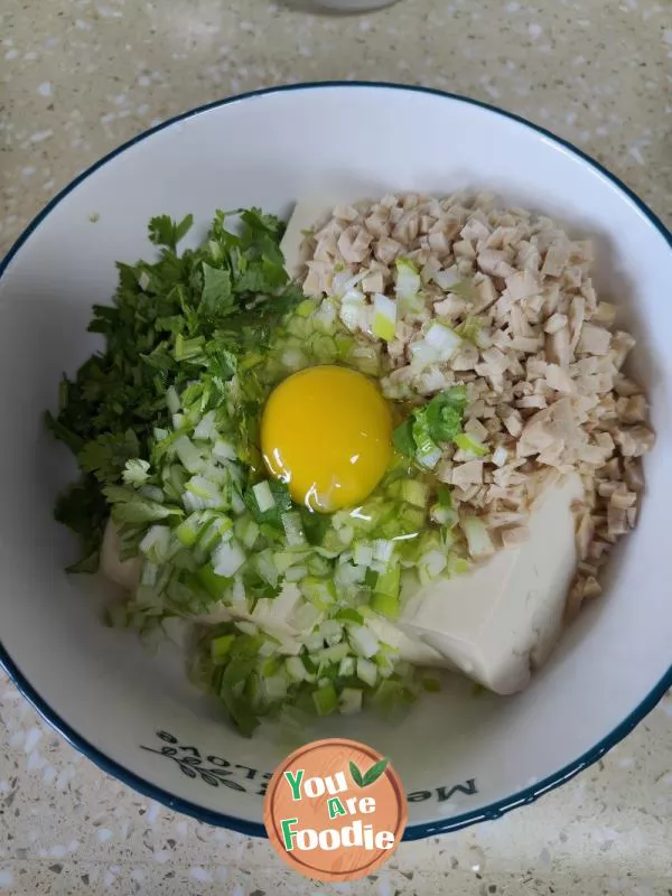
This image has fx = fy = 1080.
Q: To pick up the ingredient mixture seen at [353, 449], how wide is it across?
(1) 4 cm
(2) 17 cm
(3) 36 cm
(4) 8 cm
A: 2
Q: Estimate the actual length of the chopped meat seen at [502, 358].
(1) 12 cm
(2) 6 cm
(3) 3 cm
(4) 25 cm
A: 1
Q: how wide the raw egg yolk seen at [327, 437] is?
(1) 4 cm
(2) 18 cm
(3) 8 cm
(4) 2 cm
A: 1
